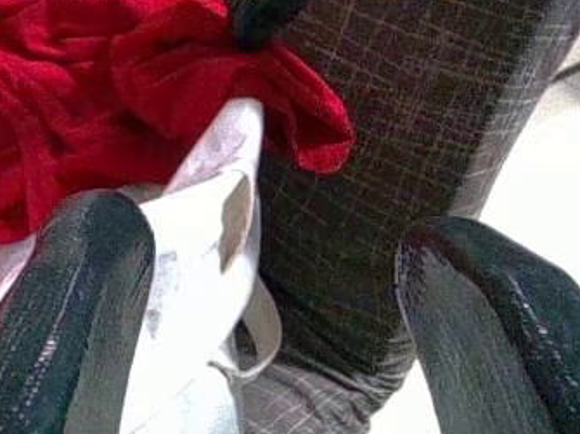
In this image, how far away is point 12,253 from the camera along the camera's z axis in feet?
1.210

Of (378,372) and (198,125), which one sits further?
(378,372)

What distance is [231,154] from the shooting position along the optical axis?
309mm

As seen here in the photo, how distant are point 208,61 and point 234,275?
110 millimetres

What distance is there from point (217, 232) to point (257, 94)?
8.2 cm

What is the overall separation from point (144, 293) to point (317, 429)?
0.459 m

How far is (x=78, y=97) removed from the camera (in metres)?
0.404

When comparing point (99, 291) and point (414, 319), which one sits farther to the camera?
point (414, 319)

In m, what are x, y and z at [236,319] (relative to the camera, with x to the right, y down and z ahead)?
(-0.025, 0.046, 0.324)

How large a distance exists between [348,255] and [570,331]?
45.5 cm

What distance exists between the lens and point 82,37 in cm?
43.4

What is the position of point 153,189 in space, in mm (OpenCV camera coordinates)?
(-75, -15, 378)

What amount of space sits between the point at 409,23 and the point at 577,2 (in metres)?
0.100

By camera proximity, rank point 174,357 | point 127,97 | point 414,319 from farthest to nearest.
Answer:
1. point 127,97
2. point 174,357
3. point 414,319

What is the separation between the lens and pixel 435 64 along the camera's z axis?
17.69 inches

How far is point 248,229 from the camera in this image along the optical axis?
1.057 feet

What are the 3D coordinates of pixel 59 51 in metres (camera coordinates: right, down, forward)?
(-0.149, -0.107, 0.437)

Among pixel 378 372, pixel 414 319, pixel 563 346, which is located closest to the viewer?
pixel 563 346

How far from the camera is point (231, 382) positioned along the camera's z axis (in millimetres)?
332

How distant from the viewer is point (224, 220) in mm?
303

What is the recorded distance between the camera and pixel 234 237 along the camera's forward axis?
1.035ft
